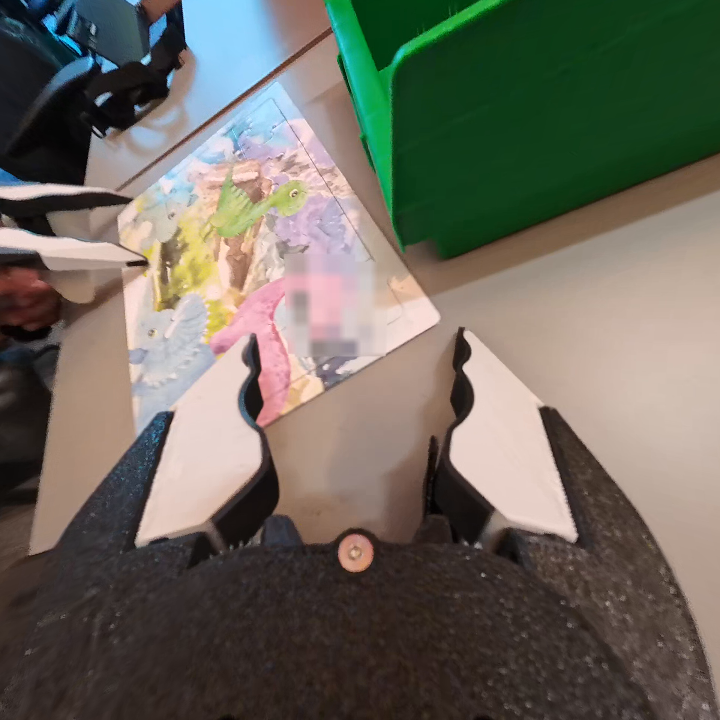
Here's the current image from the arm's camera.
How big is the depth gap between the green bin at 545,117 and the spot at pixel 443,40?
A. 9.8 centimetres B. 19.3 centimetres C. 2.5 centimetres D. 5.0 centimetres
C

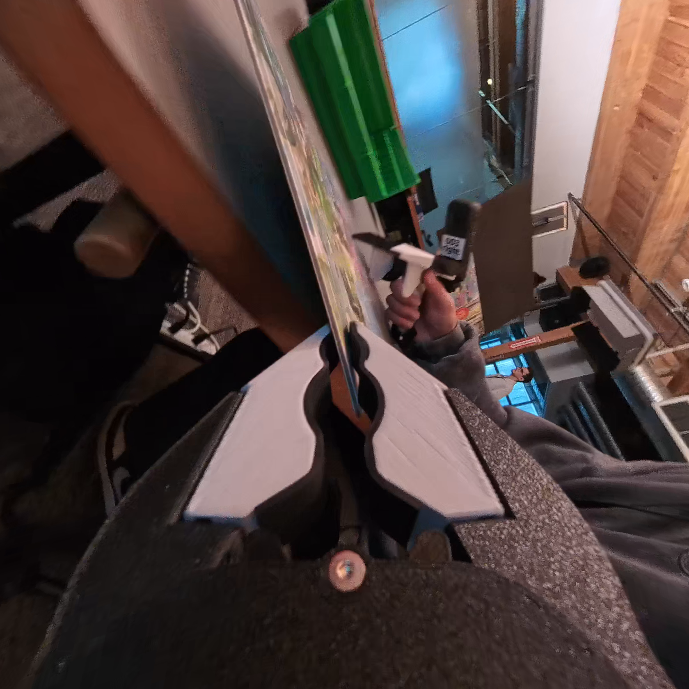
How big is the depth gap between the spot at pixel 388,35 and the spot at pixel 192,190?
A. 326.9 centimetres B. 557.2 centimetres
A

